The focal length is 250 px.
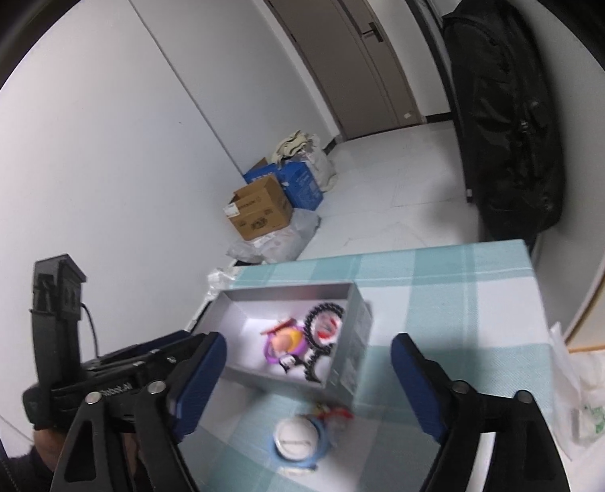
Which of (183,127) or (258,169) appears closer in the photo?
(183,127)

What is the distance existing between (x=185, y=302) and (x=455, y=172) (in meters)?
1.51

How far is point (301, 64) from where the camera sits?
6.355ft

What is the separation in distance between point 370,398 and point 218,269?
3.426 ft

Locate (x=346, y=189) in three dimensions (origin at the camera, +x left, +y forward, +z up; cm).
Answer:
(-27.3, 149.8, 35.6)

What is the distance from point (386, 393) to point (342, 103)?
253.4 cm

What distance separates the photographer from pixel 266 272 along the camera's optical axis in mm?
400

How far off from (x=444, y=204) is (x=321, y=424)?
3.498ft

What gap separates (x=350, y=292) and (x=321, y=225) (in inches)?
43.86

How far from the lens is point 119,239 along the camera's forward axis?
0.79 metres

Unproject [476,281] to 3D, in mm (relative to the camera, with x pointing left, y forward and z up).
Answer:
(-177, 204, -32)

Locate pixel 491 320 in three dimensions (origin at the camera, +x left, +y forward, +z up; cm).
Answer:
(-16.9, 16.6, -6.2)

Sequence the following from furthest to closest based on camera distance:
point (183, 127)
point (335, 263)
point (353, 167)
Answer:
point (353, 167) → point (183, 127) → point (335, 263)

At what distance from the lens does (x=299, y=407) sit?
0.20 m

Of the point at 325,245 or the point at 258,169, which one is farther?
the point at 258,169

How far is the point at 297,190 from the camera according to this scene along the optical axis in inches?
52.27

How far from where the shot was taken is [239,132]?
1.38 m

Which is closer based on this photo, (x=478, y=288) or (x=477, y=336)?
(x=477, y=336)

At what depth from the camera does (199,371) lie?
2.94 inches

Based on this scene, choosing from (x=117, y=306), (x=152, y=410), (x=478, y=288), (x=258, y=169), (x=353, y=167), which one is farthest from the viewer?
(x=353, y=167)

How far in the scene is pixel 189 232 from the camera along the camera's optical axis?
107.1cm

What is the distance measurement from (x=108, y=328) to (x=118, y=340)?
0.06 metres

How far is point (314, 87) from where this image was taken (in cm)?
208.1
